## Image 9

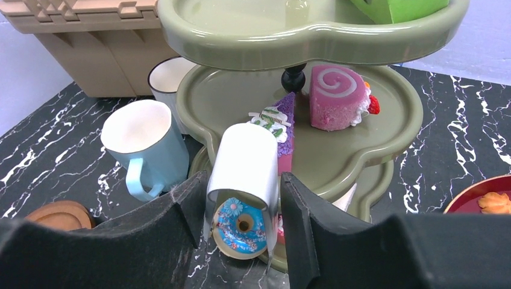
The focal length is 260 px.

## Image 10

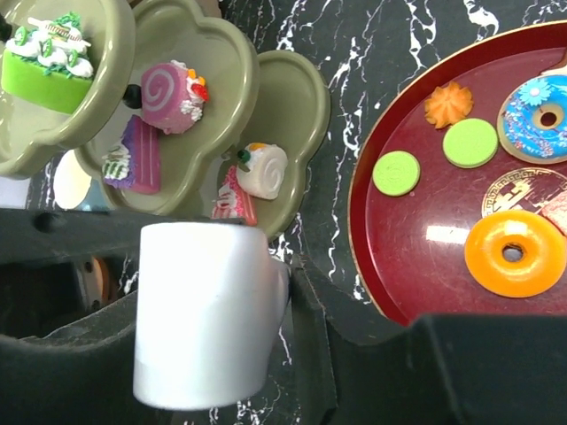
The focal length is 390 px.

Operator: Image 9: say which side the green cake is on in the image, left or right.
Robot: right
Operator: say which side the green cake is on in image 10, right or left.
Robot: left
